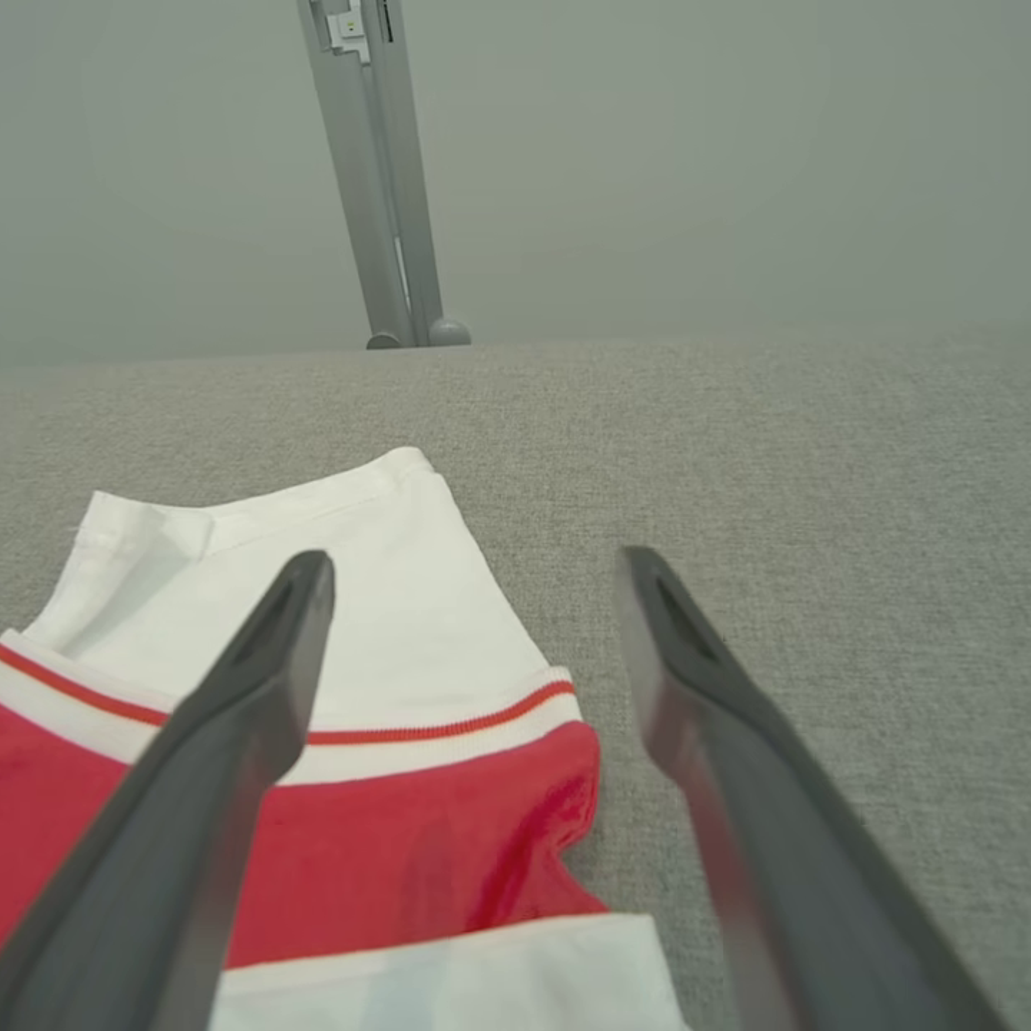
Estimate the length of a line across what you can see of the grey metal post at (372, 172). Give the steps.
Physical size ≈ 7.0 cm
Endpoints: (338, 180), (421, 163)
Size in pixels = √((421 - 338)² + (180 - 163)²) = 85 px
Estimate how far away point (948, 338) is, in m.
0.30
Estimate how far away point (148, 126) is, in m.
0.57
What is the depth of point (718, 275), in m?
0.57
